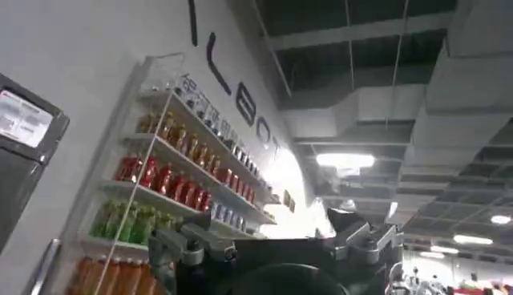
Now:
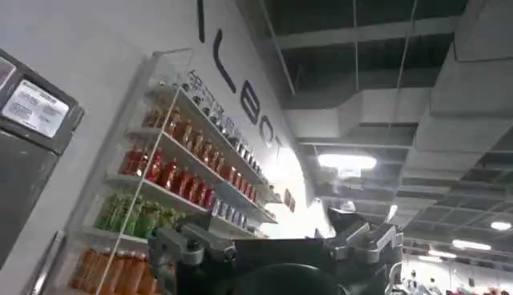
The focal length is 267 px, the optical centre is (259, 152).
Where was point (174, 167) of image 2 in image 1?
[169, 171]
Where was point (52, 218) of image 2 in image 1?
[47, 227]
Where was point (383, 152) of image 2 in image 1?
[381, 150]
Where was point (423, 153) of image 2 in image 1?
[421, 150]
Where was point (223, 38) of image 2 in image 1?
[216, 41]
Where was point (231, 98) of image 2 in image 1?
[226, 100]
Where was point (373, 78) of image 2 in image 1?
[368, 76]
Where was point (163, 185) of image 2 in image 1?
[159, 190]
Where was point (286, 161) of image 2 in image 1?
[284, 162]
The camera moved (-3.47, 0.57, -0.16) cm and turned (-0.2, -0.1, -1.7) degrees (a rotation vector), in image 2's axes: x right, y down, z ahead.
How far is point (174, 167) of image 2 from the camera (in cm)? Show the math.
In image 1: (169, 171)
Lens distortion: small
With the camera's turn undone = (169, 171) rotated by (0.2, 0.1, 1.7) degrees = (169, 167)
Parallax in x = 169 - 174 = -5 px, too small to triangulate
Estimated depth: about 183.0 cm
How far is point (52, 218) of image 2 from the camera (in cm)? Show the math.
In image 1: (47, 227)
Lens distortion: small
With the camera's turn undone = (47, 227) rotated by (0.2, 0.1, 1.7) degrees = (46, 220)
Parallax in x = 46 - 52 = -6 px, too small to triangulate
Estimated depth: about 138.9 cm
